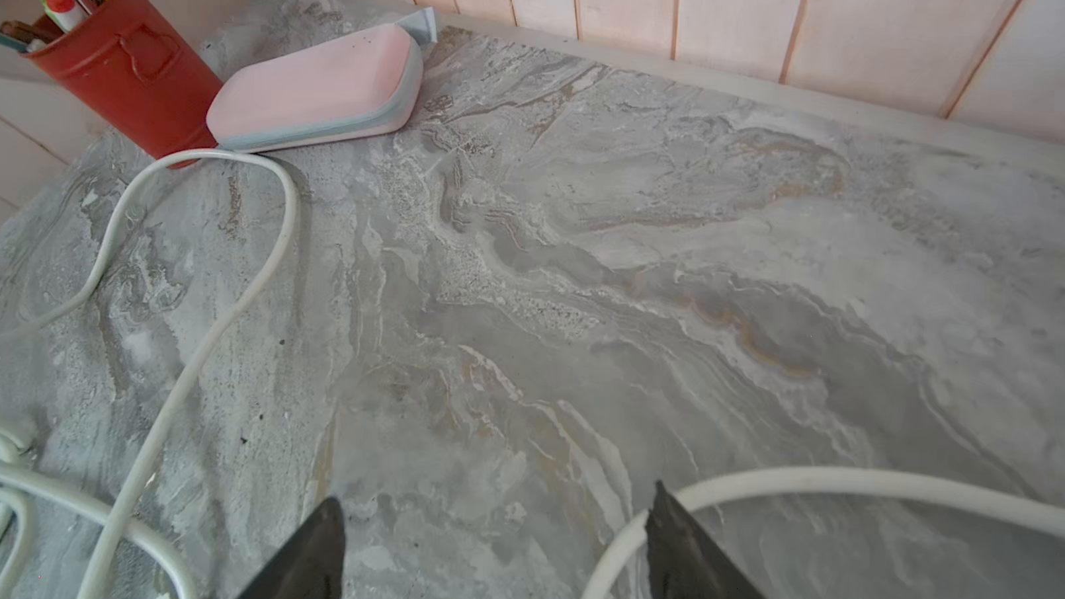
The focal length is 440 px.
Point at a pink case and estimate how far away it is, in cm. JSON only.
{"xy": [342, 88], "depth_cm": 30.6}
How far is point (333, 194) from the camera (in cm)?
31.8
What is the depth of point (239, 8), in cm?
57.2
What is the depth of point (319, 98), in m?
0.312
